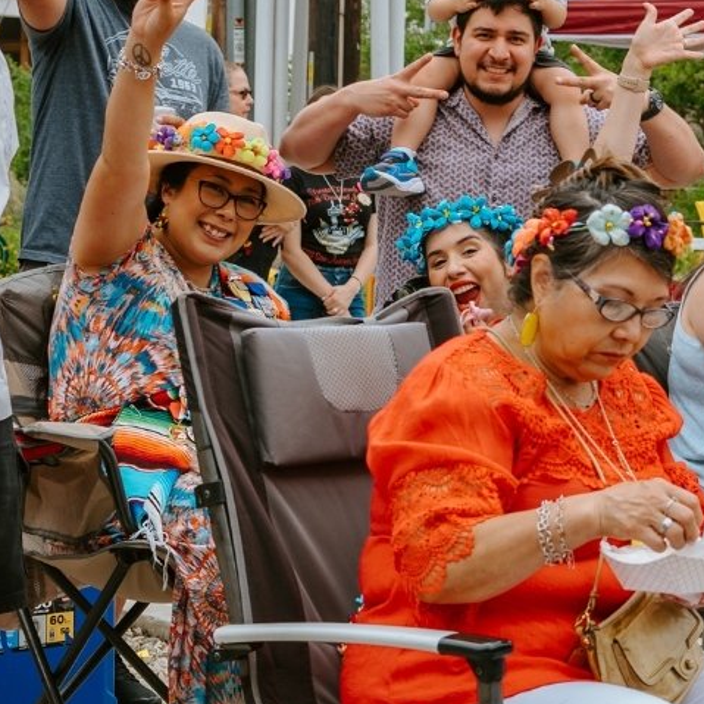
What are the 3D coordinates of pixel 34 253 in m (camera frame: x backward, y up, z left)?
(-4.75, 0.23, 0.73)

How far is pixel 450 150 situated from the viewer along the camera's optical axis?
15.6 ft

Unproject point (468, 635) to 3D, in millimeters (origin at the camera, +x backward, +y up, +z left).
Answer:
(-2905, -402, -165)

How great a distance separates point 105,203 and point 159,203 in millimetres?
291

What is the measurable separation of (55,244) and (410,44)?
107ft

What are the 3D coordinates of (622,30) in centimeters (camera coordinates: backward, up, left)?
(-1070, 169, -142)

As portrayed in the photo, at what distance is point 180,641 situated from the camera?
3.95 metres

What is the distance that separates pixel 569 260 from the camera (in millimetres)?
3050

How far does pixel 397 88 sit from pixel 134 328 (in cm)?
89

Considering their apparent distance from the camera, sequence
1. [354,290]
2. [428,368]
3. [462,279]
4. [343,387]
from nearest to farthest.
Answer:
[428,368]
[343,387]
[462,279]
[354,290]

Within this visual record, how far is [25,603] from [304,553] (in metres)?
0.69

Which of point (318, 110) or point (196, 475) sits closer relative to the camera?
point (196, 475)

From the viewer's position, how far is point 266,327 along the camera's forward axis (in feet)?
11.8

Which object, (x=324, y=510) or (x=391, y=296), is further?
(x=391, y=296)

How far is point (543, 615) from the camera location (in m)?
3.11

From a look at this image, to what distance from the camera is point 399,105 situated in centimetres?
468

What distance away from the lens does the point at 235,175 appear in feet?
13.9

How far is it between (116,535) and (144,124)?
83cm

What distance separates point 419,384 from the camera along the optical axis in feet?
10.2

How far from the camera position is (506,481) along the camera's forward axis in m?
3.04

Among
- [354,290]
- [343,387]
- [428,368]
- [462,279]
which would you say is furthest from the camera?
[354,290]

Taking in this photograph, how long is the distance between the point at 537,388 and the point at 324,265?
154 inches
